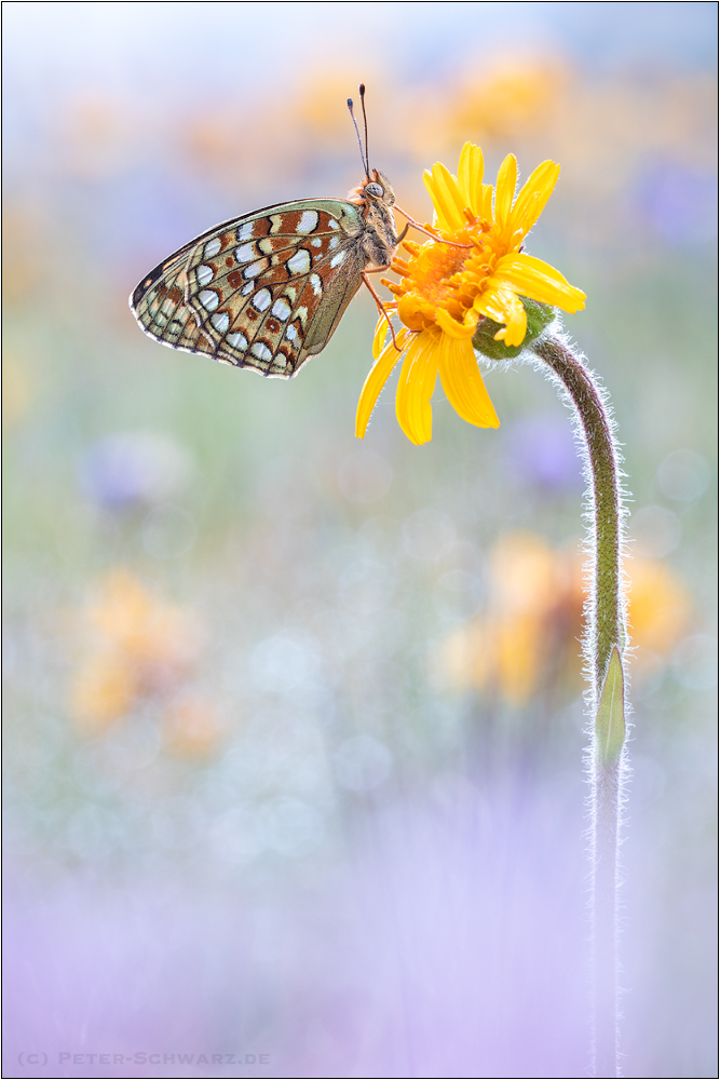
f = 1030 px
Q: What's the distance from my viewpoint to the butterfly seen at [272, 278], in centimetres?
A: about 15 centimetres
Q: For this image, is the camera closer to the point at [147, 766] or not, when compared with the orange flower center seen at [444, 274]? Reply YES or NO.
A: NO
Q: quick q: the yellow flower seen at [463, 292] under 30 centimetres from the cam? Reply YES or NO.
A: YES
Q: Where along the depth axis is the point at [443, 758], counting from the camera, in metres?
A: about 0.20 metres
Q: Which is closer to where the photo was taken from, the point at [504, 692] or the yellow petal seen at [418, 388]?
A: the yellow petal seen at [418, 388]
